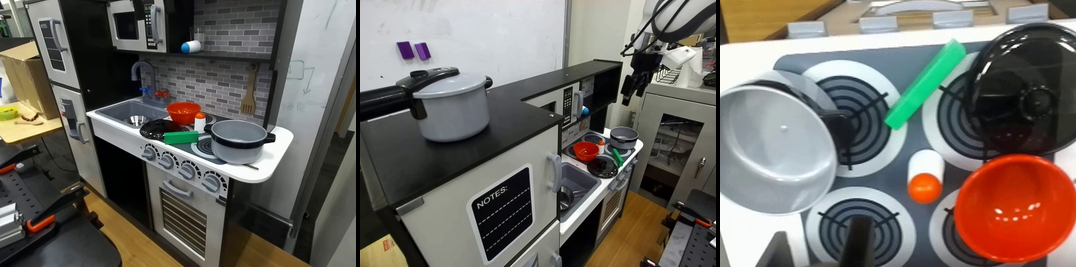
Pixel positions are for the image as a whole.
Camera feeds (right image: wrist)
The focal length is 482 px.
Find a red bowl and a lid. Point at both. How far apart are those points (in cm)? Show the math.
Red bowl: pixel (1015, 209), depth ≈ 46.3 cm
Lid: pixel (1015, 82), depth ≈ 42.2 cm
Offset in the image plane ≈ 11.4 cm
Depth offset = 46.3 - 42.2 = 4.1 cm
Straight-line distance = √(offset in the image plane² + depth offset²) = √(11.4² + 4.1²) = 12.1 cm
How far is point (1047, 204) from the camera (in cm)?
44.6
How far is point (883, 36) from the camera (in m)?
0.422
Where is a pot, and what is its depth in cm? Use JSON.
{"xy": [765, 150], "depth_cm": 48.5}
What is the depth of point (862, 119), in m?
0.462
